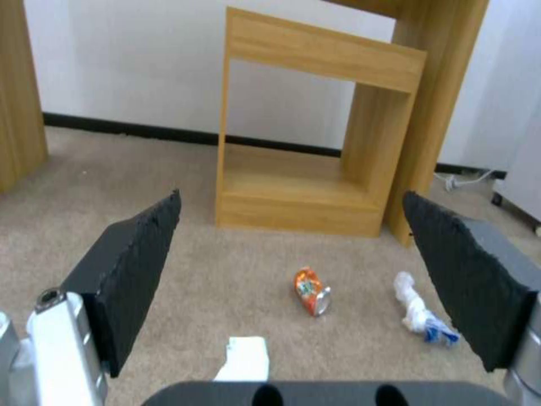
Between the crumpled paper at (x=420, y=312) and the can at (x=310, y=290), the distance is 26.4cm.
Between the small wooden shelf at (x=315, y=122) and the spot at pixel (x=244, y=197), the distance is 70.7cm.
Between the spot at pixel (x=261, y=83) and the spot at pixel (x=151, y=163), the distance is 57.2cm.
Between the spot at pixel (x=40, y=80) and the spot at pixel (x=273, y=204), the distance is 111.8cm.
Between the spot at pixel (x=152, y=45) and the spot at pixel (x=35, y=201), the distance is 66.9cm.
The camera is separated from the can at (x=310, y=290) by 67.9cm.
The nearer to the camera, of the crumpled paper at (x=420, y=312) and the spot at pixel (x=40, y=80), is the crumpled paper at (x=420, y=312).
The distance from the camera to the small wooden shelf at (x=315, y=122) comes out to 141.8cm.
